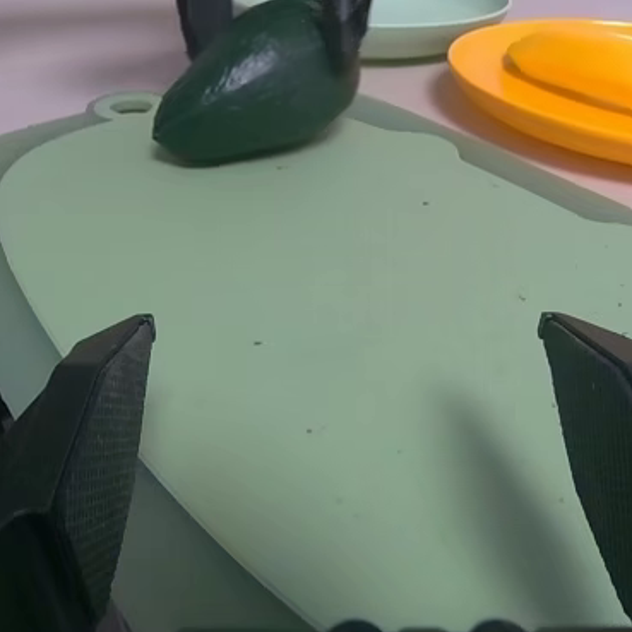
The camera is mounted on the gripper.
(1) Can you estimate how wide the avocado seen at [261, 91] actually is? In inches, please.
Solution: 2.9 inches
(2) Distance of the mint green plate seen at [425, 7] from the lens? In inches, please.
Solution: 18.3 inches
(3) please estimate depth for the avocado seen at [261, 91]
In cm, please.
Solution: 26.4 centimeters
